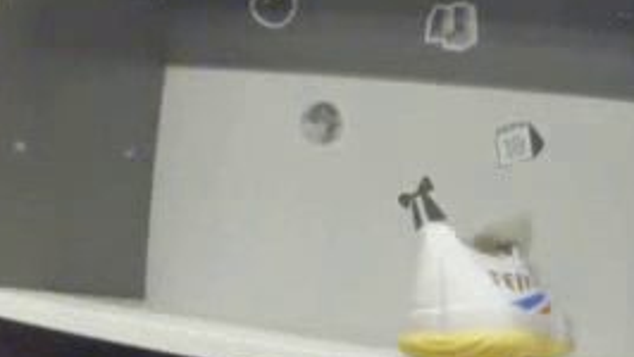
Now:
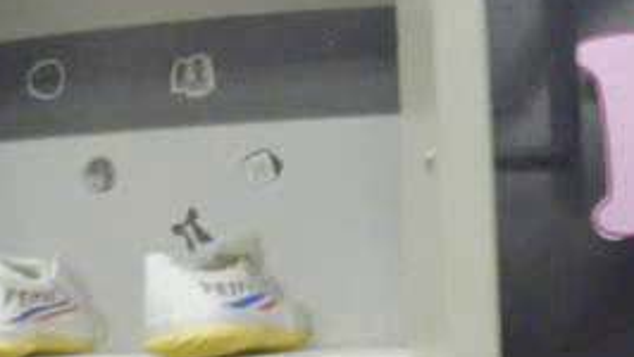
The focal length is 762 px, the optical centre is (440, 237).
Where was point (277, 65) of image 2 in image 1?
[551, 28]
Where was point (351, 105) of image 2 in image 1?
[629, 88]
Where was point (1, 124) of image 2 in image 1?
[211, 49]
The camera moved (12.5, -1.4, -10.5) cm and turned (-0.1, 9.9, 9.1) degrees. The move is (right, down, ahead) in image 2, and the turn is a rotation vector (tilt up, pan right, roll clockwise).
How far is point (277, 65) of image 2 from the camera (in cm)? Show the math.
Same point in image 1: (551, 28)
Lens distortion: too large to triangulate
Depth by eye ≈ 74.9 cm
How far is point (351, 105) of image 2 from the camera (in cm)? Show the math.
Same point in image 1: (629, 88)
Lens distortion: too large to triangulate
Depth by eye ≈ 75.6 cm
